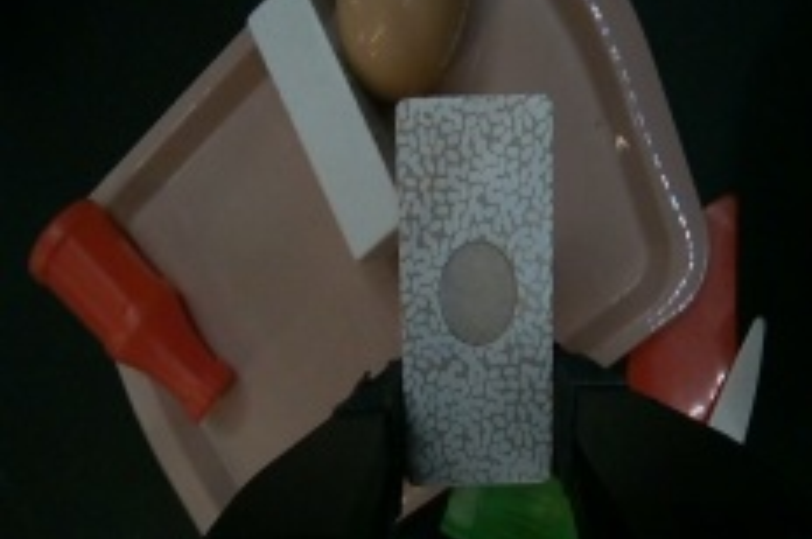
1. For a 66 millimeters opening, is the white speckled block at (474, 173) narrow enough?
Yes
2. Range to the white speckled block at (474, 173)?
120 millimeters
